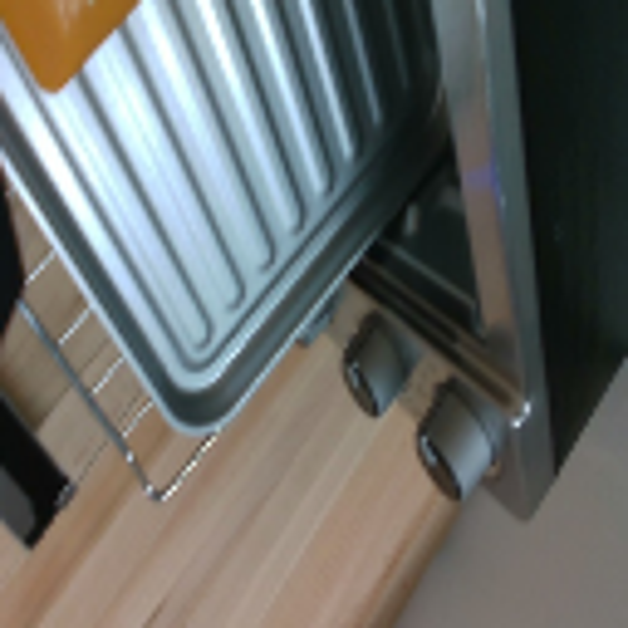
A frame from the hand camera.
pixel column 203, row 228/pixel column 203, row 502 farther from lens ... Pixel column 203, row 502
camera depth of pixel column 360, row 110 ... 302 millimeters
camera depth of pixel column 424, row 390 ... 314 millimeters
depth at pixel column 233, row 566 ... 463 millimeters
